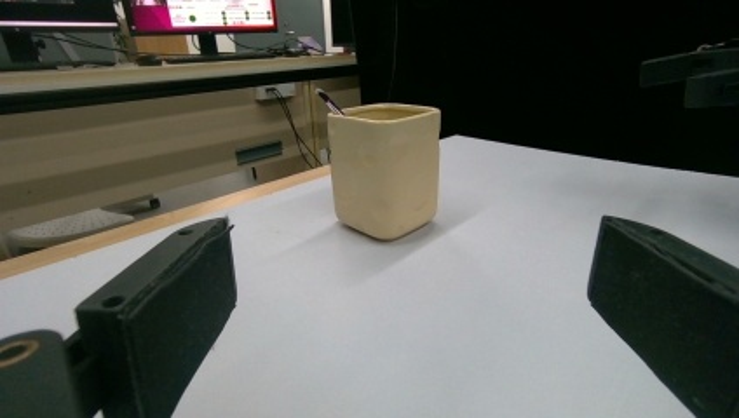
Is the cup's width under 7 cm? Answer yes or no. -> no
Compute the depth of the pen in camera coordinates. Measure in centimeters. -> 33.4 cm
